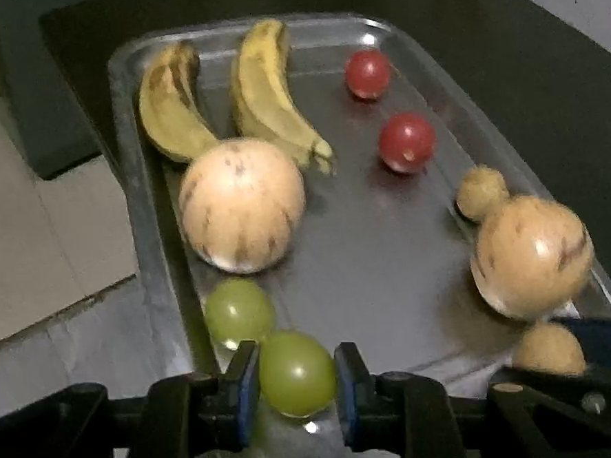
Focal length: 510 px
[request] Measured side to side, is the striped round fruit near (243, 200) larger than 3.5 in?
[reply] no
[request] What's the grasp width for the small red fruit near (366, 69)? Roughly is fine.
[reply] 1 in
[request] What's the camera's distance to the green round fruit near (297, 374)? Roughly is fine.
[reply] 6 in
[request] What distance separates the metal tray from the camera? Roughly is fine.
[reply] 9 in
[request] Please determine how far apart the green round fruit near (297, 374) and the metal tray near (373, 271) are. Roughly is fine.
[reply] 3 in
